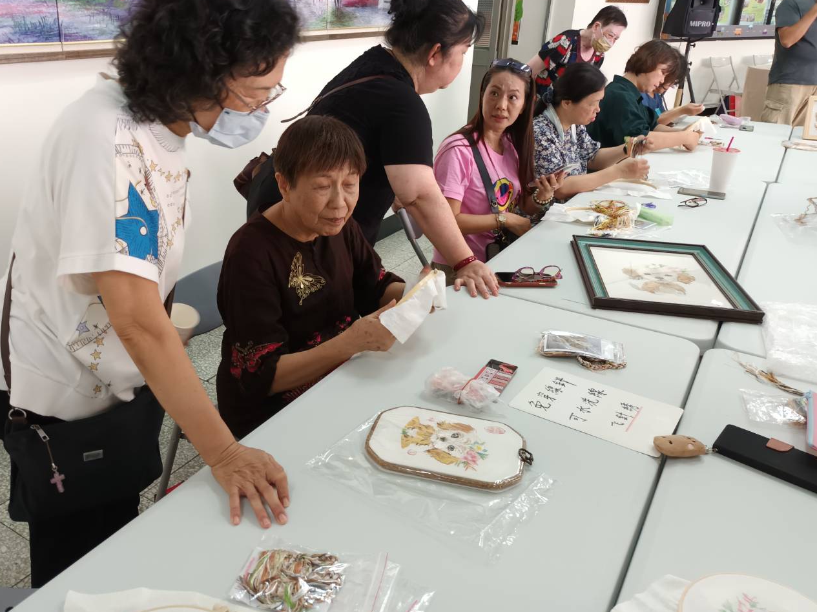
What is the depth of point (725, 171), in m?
2.605
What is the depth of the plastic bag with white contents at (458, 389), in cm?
118.9
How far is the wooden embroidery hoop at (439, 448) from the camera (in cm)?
98.0
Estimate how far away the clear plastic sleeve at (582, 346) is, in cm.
136.9
